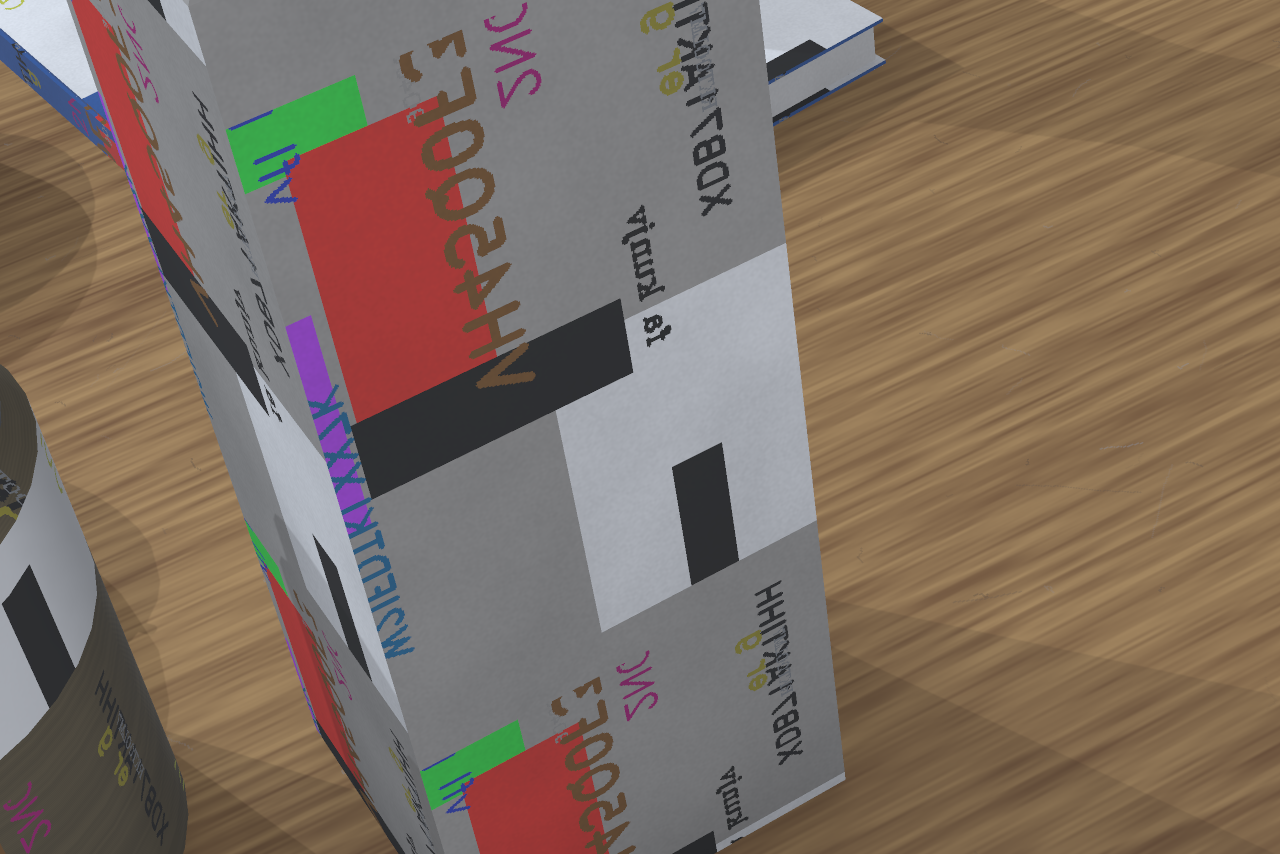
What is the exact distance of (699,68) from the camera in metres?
0.304

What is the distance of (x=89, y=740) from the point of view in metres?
0.373

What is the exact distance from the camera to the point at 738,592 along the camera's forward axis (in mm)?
367

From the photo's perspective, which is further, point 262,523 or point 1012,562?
point 1012,562

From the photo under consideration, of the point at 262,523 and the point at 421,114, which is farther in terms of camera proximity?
the point at 262,523

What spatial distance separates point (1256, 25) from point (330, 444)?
337 millimetres

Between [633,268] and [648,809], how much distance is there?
0.109 meters

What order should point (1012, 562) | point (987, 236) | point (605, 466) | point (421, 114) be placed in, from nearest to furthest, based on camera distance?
point (421, 114) < point (605, 466) < point (1012, 562) < point (987, 236)

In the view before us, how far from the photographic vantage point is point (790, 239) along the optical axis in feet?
1.730

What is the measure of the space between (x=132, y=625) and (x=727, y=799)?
13.7 centimetres

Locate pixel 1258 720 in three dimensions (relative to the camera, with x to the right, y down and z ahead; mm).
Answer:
(109, 52, 409)

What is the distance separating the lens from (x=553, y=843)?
0.377m

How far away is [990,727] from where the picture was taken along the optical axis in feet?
1.364

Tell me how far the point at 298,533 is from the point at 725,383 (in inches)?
2.75

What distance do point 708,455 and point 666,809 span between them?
2.89 inches

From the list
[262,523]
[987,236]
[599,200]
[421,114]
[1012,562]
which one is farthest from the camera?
[987,236]

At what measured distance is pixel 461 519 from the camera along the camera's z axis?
0.327m

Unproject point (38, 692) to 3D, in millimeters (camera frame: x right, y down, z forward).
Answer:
(-93, 41, 358)

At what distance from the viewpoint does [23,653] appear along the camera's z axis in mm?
352

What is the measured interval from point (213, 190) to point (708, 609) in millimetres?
112

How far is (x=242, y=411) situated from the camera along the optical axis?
0.350m

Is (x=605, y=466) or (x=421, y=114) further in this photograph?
(x=605, y=466)

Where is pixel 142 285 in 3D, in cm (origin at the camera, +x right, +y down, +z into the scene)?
(-11.7, -3.3, 54.7)
